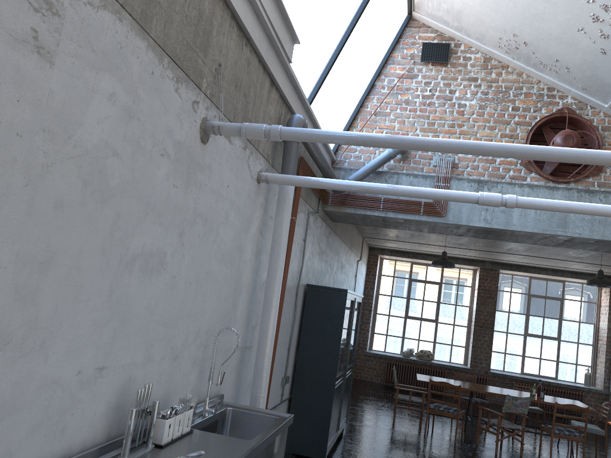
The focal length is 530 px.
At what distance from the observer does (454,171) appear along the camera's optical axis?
25.1ft

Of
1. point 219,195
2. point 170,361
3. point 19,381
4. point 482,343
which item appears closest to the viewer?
point 19,381

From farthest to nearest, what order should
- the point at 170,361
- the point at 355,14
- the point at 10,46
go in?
the point at 355,14
the point at 170,361
the point at 10,46

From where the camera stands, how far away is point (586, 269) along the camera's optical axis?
1392cm

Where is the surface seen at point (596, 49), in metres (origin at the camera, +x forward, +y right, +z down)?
(6.31, 3.47, -2.14)

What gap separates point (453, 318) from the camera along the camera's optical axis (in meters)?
15.9

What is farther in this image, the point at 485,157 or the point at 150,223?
the point at 485,157

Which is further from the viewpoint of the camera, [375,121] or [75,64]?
[375,121]

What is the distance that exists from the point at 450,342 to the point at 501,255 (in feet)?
11.9

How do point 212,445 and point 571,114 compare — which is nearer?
point 212,445

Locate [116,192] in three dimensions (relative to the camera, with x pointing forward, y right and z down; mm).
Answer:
(2578, -923, -179)

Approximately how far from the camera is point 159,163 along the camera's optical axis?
2955 millimetres

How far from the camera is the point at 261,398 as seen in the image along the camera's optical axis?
4.63 meters

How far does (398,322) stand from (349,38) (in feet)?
37.4

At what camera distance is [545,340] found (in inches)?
604

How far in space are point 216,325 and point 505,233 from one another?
5.03 m

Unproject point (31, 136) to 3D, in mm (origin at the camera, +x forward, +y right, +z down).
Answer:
(1992, -1032, -347)

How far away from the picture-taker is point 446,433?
9.83 m

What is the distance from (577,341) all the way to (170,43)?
15.5 metres

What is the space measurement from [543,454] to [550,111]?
5942 millimetres

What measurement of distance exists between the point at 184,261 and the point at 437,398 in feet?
39.9

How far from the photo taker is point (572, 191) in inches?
283

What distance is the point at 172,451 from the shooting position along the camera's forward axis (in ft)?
9.58
